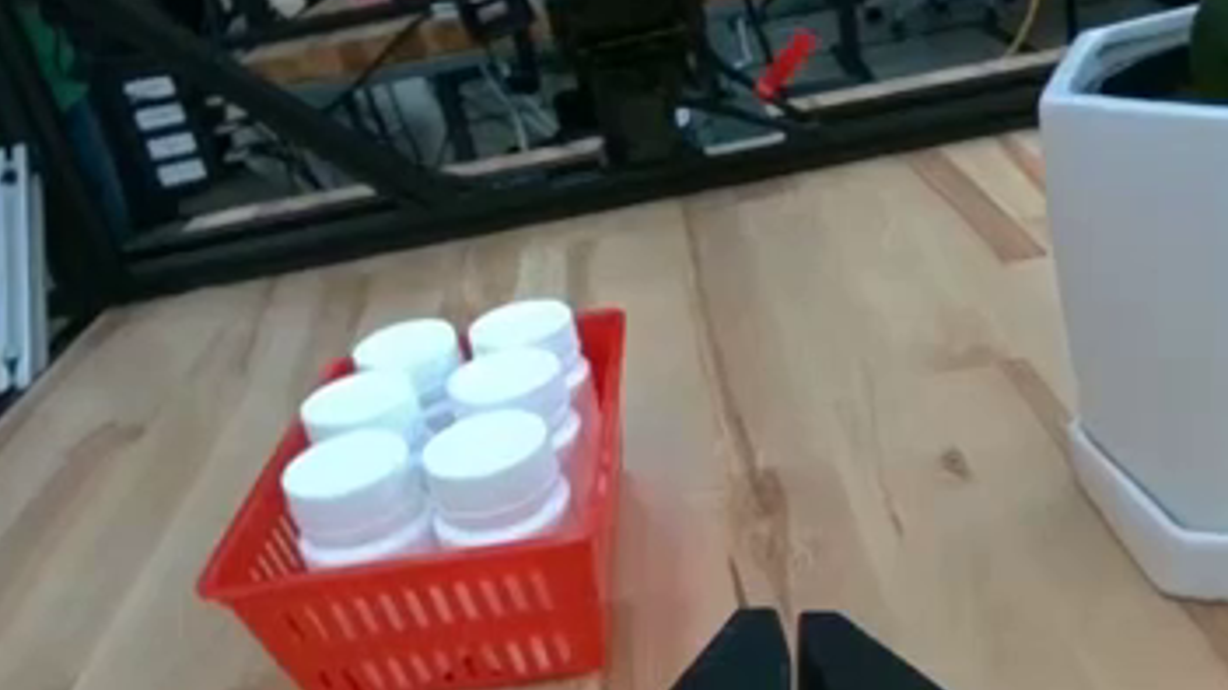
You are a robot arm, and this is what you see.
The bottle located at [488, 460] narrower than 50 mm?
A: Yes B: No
A
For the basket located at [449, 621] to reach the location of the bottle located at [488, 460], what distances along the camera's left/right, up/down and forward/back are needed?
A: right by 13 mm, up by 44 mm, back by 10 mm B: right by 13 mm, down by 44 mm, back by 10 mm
A
